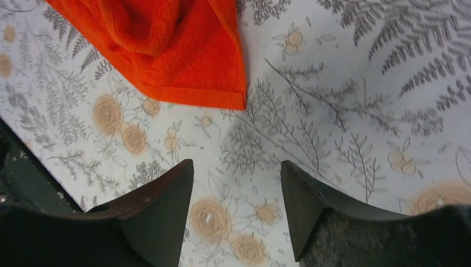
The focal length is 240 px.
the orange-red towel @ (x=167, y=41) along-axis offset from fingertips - 73 mm
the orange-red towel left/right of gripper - left
